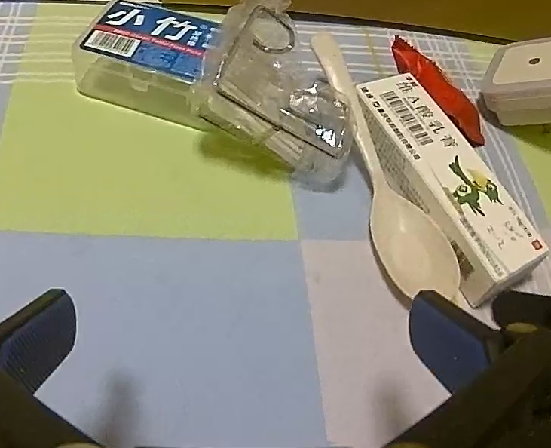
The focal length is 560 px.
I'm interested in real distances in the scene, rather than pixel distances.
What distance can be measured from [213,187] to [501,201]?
0.139 metres

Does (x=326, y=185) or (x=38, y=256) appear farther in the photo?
(x=326, y=185)

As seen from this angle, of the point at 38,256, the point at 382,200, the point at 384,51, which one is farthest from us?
the point at 384,51

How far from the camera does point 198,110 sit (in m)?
0.245

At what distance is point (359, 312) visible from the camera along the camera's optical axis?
0.799 feet

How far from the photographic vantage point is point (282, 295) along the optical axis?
0.795 feet

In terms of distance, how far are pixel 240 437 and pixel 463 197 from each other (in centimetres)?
14.6

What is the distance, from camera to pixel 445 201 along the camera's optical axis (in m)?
0.250

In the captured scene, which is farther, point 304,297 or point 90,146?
point 90,146

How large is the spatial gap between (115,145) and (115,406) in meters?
0.129

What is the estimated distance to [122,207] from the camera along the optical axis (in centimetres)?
25.1

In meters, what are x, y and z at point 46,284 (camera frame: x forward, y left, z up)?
(0.224, 0.096, -0.027)

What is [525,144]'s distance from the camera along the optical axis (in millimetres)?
320

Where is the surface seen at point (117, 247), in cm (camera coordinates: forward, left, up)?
(24.0, 6.9, -1.1)

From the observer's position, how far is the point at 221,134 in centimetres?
28.3

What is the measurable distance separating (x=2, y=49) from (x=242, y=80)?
158 millimetres

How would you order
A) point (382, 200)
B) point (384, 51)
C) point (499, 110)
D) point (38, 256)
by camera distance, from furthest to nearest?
1. point (384, 51)
2. point (499, 110)
3. point (382, 200)
4. point (38, 256)

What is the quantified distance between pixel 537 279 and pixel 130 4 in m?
0.263

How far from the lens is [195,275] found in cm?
24.0

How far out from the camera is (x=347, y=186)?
279 mm

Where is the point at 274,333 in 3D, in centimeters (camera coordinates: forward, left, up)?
(23.2, 0.0, -4.6)

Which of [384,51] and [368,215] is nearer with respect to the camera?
[368,215]

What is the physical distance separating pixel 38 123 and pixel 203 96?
0.319 feet
